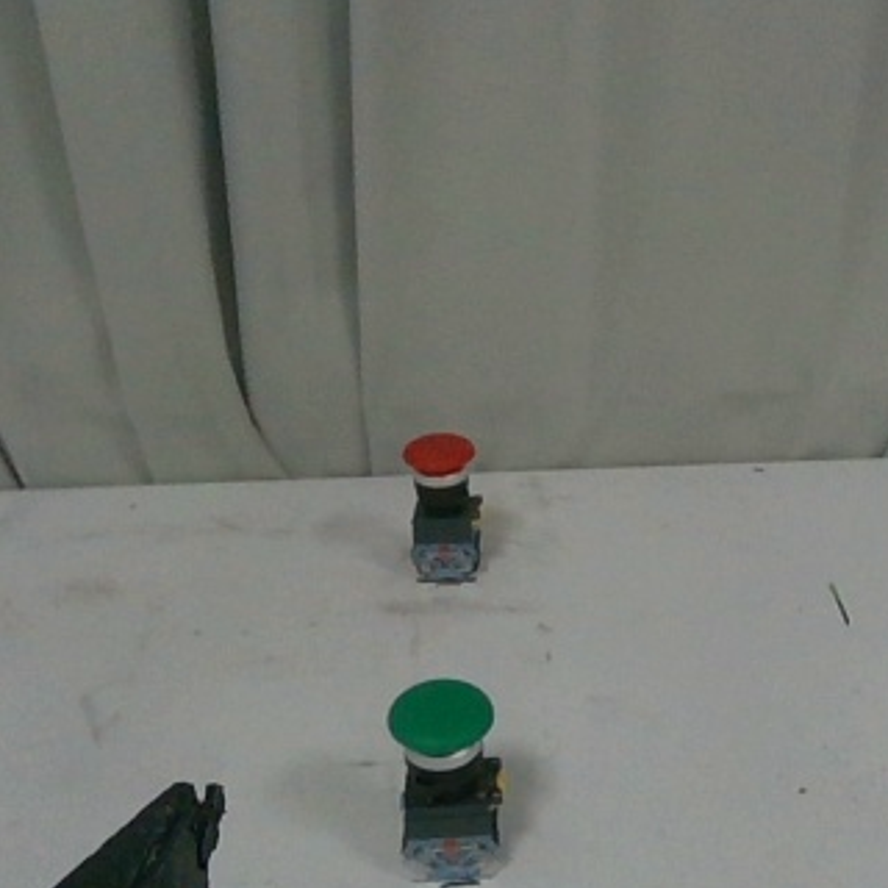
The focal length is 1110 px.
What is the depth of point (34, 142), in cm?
58.3
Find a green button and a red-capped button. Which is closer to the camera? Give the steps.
Green button: pixel (437, 720), depth ≈ 40.3 cm
Red-capped button: pixel (437, 456), depth ≈ 58.2 cm
Compare the depths: 40.3 < 58.2
Closer to the camera: green button
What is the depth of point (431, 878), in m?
0.428
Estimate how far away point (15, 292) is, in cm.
63.1
